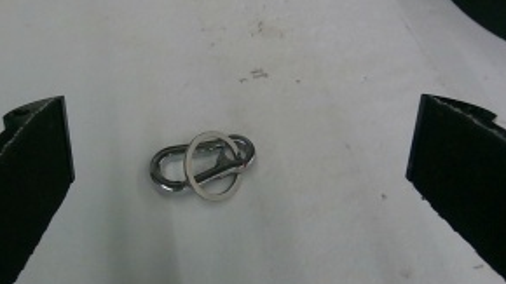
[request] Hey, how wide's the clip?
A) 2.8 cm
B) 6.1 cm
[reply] A
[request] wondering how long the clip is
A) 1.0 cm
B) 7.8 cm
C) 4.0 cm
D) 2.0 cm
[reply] C
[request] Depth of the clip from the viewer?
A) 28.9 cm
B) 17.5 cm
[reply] B
